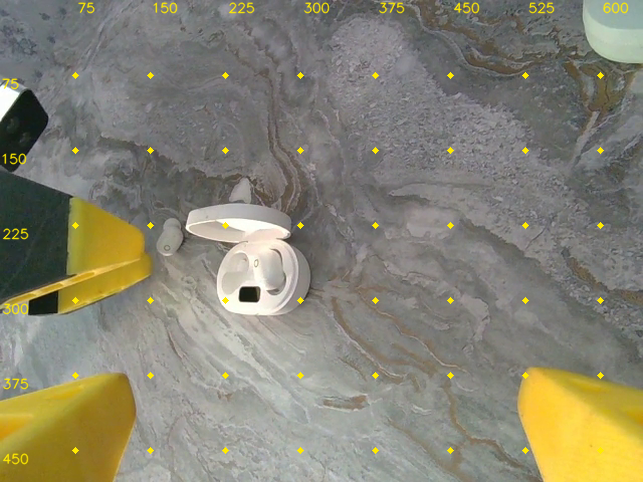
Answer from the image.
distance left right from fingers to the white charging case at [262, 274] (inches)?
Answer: left 1.2 inches
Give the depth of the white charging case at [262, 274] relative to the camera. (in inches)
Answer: 7.8 inches
